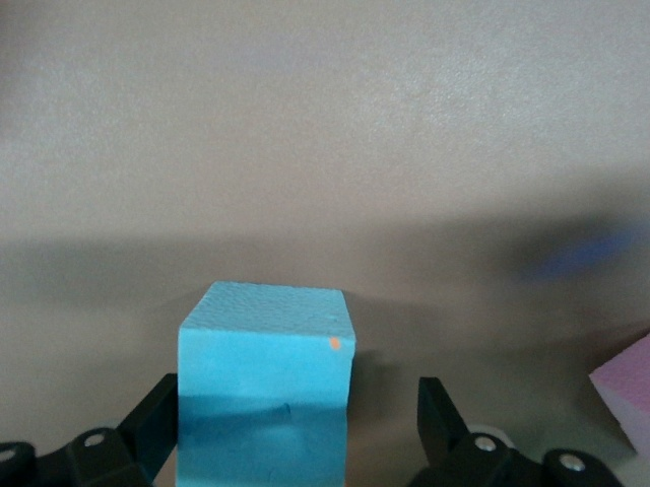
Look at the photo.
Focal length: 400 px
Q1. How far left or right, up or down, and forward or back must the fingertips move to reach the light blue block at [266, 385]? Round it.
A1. 1 cm to the left; 2 cm up; 3 cm back

